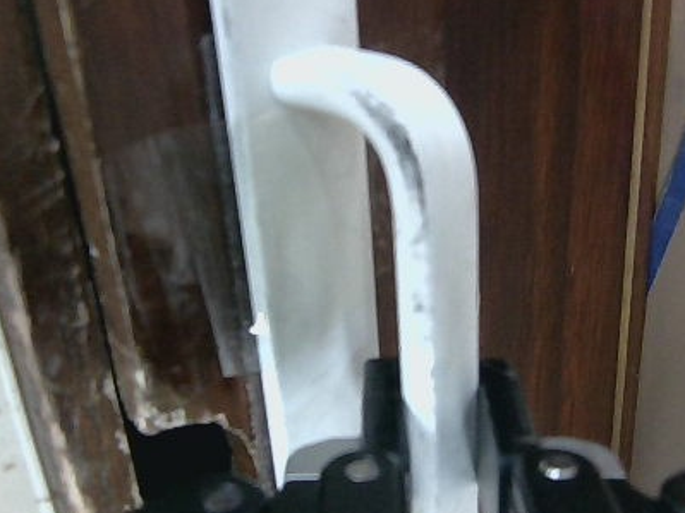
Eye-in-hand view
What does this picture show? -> A close-up of a white handle on a dark brown wooden door, with a black gripper around the handle's lower part.
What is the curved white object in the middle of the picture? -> A door handle.
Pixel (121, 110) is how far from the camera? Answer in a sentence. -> That's 0.118 meters.
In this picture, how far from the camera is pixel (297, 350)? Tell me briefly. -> Looks like 0.147 meters.
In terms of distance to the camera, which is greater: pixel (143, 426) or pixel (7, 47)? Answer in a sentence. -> Pixel (143, 426) is farther.
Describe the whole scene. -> A curved white handle with dark worn marks is fixed to a pale plate on a brown wooden surface. The wood on the left is worn and chipped, with a dark hole near the bottom. Black gripper parts come in from the bottom edge, and a bit of blue shows at the right.
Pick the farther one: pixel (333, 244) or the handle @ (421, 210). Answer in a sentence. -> It's pixel (333, 244).
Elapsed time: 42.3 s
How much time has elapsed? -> The elapsed time is 42.3 seconds.
